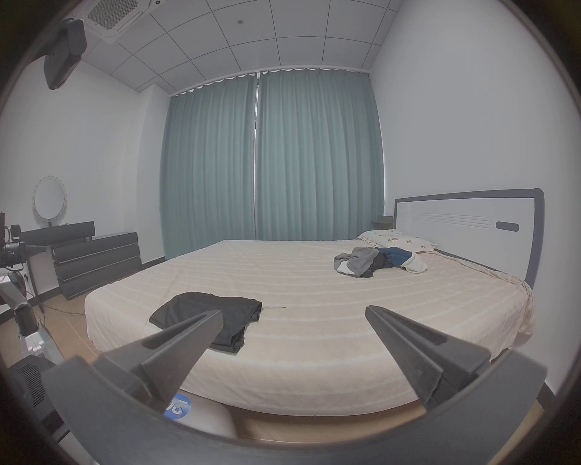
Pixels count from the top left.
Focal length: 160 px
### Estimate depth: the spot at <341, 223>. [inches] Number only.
76.9

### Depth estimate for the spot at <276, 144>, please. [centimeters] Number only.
186.1

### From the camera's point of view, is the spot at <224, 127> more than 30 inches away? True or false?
true

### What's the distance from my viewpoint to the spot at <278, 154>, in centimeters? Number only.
187.9

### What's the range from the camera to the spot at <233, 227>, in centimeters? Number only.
205.9

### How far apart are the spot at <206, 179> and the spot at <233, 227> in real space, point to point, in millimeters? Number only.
805

